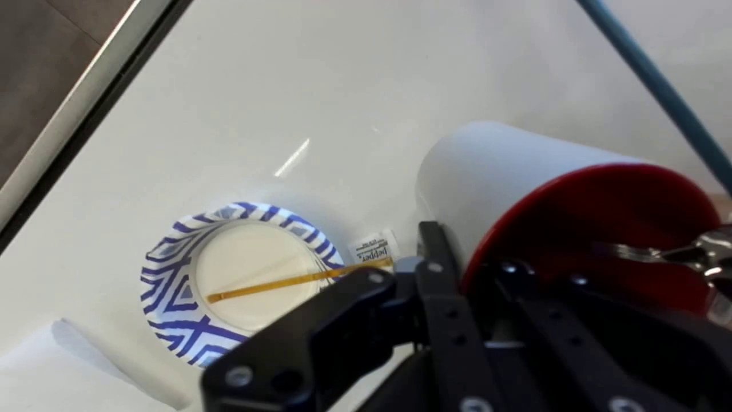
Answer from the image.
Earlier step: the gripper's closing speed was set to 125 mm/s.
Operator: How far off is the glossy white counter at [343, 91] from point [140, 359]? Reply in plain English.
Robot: The distance is about 28.8 centimeters.
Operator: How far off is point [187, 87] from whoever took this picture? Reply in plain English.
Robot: 28.6 centimeters.
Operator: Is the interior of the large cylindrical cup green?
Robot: No, it is red.
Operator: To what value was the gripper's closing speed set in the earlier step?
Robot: The gripper's closing speed was set to 125 mm/s.
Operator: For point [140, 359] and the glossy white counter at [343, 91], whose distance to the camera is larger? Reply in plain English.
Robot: Point [140, 359] is further.
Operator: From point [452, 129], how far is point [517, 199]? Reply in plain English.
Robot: That's roughly 19.9 centimeters.
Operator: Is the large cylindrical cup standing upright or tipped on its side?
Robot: The cup is tipped on its side.
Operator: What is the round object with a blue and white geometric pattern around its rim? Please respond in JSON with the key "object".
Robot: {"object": "paper bowl"}
